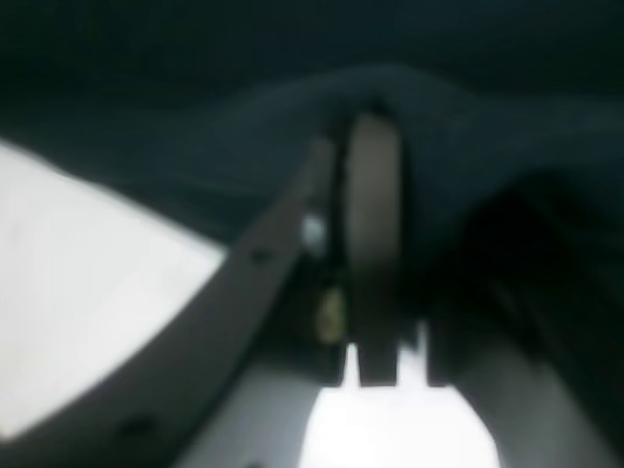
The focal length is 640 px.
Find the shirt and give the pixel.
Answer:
(544,5)

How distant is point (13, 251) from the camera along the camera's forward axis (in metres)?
0.414

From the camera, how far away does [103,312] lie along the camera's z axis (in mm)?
350

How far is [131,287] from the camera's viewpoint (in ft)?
1.104

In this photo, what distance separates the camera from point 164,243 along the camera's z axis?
12.64 inches

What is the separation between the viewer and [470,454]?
21.7 centimetres
